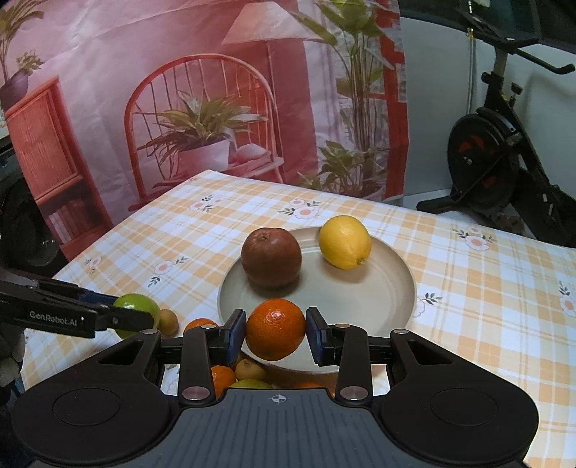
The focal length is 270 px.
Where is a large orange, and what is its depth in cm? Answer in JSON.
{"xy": [277, 324], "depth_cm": 13.2}
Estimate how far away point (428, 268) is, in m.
0.28
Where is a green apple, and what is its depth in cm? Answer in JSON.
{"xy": [140, 302], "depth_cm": 21.9}
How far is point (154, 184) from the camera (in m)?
0.67
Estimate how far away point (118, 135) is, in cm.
55.3
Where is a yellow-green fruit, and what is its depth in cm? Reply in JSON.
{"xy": [248, 381], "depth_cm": 17.5}
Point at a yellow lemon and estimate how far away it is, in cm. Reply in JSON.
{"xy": [345, 241], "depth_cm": 27.3}
